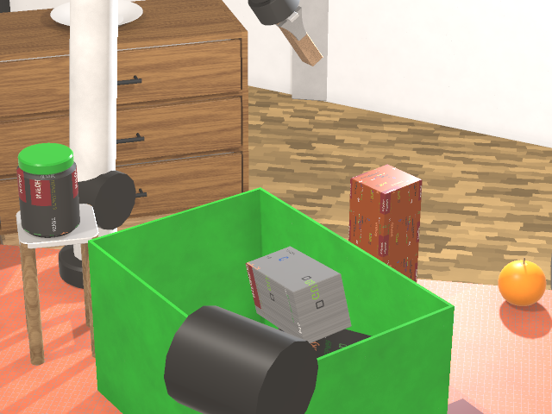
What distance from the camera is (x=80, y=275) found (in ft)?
6.69

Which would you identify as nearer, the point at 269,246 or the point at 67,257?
the point at 269,246

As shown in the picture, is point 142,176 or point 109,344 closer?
point 109,344

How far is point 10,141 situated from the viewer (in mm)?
3361

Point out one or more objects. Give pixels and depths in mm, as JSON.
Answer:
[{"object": "box", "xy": [298, 294], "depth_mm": 1564}]

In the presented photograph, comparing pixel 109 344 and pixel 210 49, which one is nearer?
pixel 109 344

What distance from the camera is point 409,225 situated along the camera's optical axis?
1.96 m

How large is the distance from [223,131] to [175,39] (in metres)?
0.28

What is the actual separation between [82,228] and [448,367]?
524 millimetres

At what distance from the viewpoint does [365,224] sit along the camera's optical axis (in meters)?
1.95

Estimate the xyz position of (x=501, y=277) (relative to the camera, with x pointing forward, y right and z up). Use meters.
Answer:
(1.997, 0.322, -0.100)

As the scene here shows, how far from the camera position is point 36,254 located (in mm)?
2148

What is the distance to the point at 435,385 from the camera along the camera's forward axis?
5.290 feet

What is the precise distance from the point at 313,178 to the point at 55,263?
7.901 ft

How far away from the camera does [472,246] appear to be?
160.34 inches

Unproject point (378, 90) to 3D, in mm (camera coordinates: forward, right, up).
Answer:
(4941, 361, 413)

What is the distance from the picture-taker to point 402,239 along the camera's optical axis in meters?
1.96

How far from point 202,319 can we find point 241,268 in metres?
0.75
